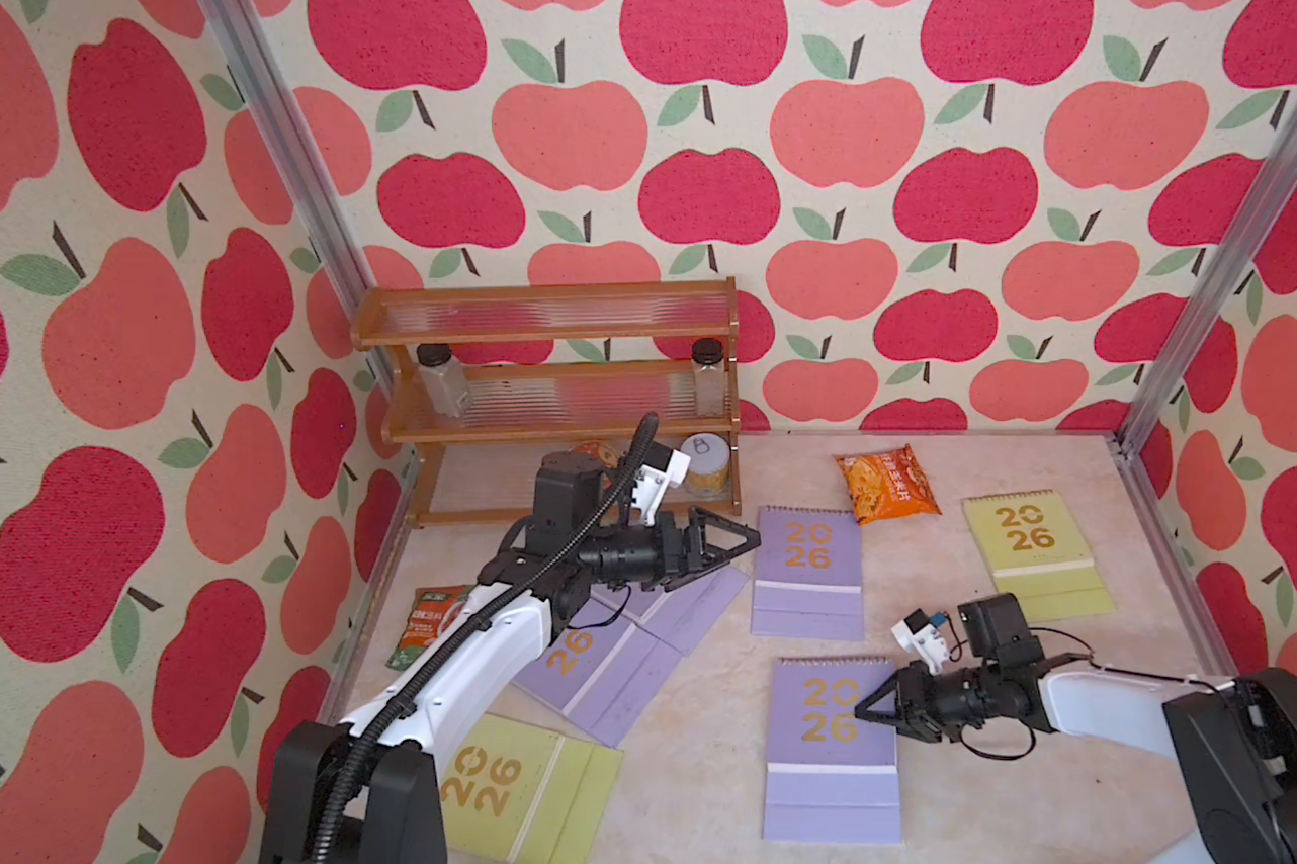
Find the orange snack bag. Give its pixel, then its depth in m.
(884, 485), 1.107 m
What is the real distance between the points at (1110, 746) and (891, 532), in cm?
39.5
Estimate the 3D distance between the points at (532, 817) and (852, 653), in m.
0.442
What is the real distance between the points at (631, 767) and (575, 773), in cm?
6.6
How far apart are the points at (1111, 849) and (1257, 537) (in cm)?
45.1
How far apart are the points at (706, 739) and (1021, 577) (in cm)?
50.5
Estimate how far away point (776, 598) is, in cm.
102.8
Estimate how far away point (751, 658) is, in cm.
97.6
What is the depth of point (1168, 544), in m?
1.147
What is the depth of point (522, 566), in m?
0.636
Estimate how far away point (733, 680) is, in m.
0.957
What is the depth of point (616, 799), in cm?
86.5
